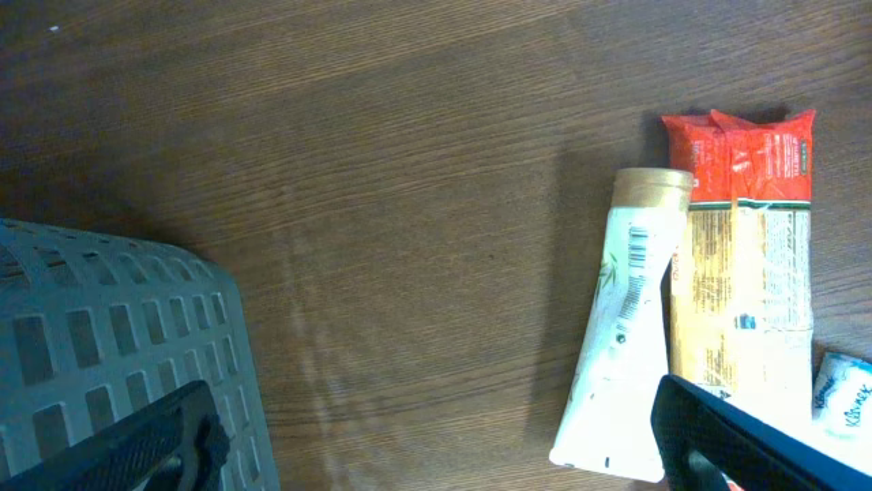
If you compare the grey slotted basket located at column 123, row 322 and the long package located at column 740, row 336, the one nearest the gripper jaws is the grey slotted basket.
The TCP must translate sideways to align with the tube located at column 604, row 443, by 11.7 cm to the right.
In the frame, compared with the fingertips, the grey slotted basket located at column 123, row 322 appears higher.
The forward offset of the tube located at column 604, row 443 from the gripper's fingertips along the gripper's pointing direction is 14.6 cm.
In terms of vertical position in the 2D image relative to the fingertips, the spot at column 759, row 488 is further down.
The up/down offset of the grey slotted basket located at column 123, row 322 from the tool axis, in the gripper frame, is 5.8 cm down.
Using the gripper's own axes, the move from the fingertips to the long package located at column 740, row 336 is 19.8 cm to the right, 10.6 cm down and 16.1 cm forward.
